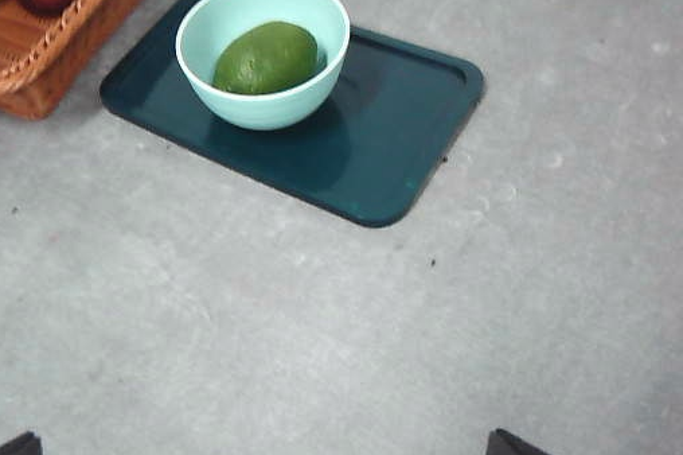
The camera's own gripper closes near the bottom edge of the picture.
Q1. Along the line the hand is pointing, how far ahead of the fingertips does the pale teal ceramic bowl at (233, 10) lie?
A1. Along the gripper's pointing direction, the pale teal ceramic bowl lies ahead of the fingertips by 39.5 cm.

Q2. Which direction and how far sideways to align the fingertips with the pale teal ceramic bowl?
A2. The left/right gap between the gripper fingers and the pale teal ceramic bowl measures 2.2 cm left.

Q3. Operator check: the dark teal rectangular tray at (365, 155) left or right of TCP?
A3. Horizontally, the dark teal rectangular tray is offset from the gripper to the right.

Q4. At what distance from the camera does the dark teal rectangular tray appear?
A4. The z-distance from the camera to the dark teal rectangular tray is 43.4 cm.

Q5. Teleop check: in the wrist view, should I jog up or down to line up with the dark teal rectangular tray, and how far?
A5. The up/down offset of the dark teal rectangular tray from the tool axis, in the gripper's frame, is 1.5 cm up.

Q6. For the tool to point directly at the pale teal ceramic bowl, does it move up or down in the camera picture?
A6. In my own camera frame, to point at the pale teal ceramic bowl I have to go up.

